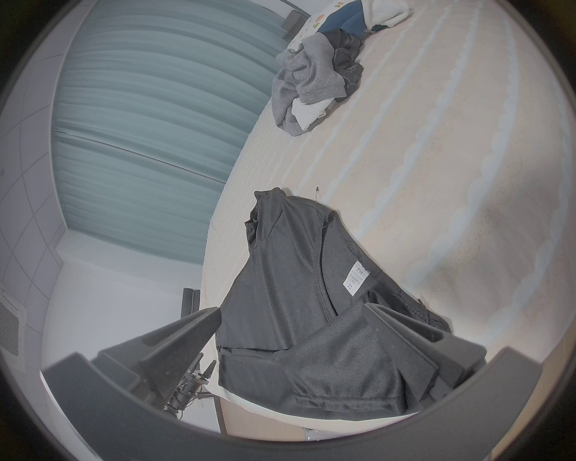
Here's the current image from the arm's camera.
The estimated depth of the spot at (265, 257) from the camera is 319 mm.
The spot at (153, 175) lies at roughly 1268 mm from the camera.
From the viewpoint of this photo, the spot at (220, 276) is 619 mm away.
Of the two, the spot at (335, 340) and the spot at (185, 304), the one nearest the camera is the spot at (335, 340).
From the lens, the spot at (176, 204) is about 1616 mm away.
The camera sees the spot at (405, 198) at a depth of 129 mm.
